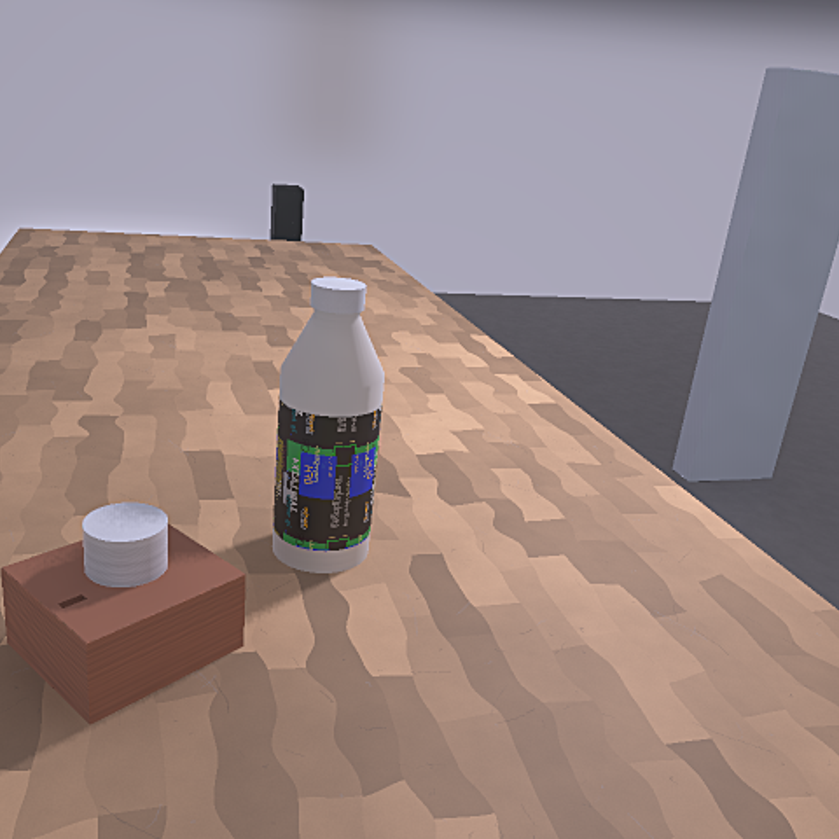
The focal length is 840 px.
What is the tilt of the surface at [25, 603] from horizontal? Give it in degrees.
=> 89
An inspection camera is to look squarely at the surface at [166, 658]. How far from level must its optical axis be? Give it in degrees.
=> 0
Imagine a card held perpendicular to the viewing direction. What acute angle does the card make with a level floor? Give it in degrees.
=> 69
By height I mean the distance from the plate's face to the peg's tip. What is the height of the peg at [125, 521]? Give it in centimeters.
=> 2.4
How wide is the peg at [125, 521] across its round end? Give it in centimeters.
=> 3.8
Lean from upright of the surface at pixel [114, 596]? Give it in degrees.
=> 89
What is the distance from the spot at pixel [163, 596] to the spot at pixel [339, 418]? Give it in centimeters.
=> 13.4
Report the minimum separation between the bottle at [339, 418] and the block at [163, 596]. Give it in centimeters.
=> 6.7
